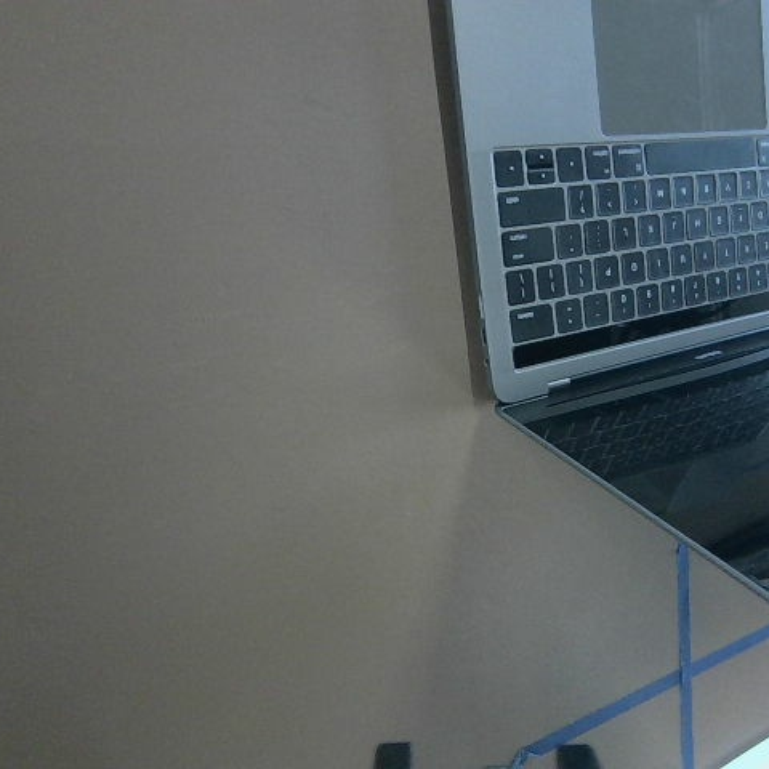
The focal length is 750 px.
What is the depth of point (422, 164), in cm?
33.6
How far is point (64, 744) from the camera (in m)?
0.278
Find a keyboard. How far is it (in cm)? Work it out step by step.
Location: (625, 236)
Edge pixels: (662, 141), (672, 329)
Apparent size = √((672 − 662)² + (329 − 141)²) = 188 px
True size ≈ 10.2 cm
Distance = focal length × true size / apparent size = 750 × 10.2 / 188 = 40.7 cm
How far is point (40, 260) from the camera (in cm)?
26.0
